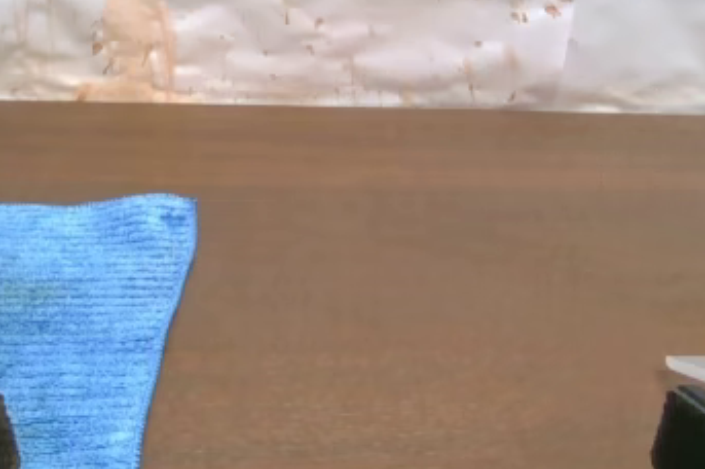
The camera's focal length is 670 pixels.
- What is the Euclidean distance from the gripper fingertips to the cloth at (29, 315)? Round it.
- approx. 30 cm
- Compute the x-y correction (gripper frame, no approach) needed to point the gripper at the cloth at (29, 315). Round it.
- left: 17 cm; down: 15 cm
